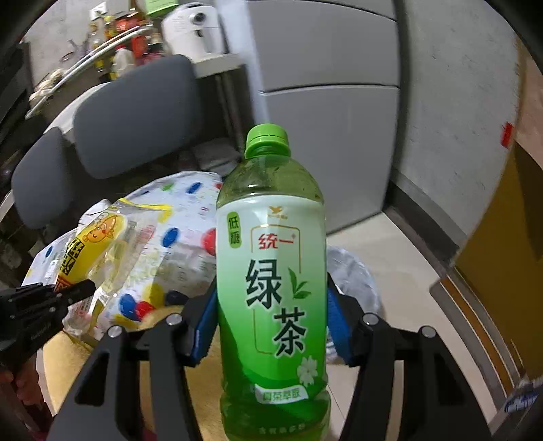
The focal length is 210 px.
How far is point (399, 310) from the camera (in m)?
0.603
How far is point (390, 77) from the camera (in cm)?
47.1
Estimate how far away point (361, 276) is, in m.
0.451
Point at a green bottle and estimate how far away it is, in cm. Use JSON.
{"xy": [272, 271], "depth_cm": 8.6}
